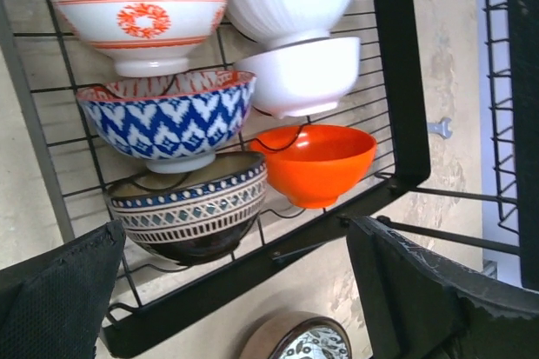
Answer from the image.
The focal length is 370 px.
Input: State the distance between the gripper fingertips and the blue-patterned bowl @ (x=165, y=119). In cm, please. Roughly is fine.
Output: 8 cm, roughly.
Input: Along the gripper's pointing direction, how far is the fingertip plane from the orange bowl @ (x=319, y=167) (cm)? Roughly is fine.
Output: Around 11 cm to go.
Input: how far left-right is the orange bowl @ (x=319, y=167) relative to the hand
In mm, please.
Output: Should be 52 mm to the right.
